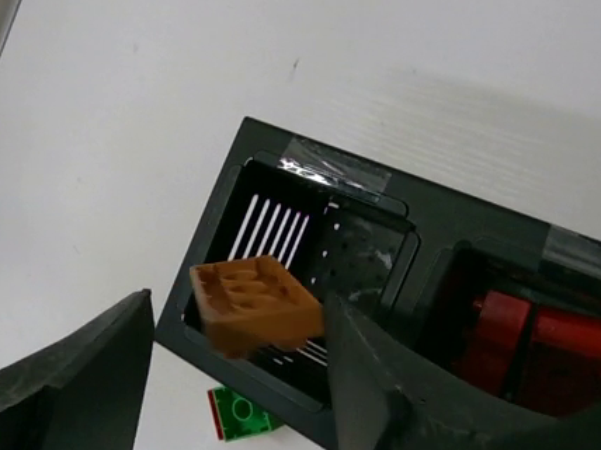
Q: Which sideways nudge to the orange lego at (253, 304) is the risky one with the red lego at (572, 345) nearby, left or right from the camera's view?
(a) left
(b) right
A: b
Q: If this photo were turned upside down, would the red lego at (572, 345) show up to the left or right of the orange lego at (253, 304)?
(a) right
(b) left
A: b
